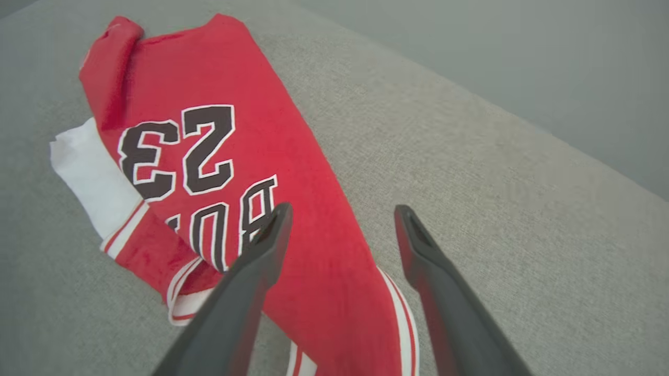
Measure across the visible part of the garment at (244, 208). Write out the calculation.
True size ≈ 16.5 cm
Endpoints: (134, 273), (327, 161)
Size in pixels = √((327 − 134)² + (273 − 161)²) = 223 px
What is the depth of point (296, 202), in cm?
17.9
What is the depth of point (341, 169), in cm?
22.7
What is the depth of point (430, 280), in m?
0.073
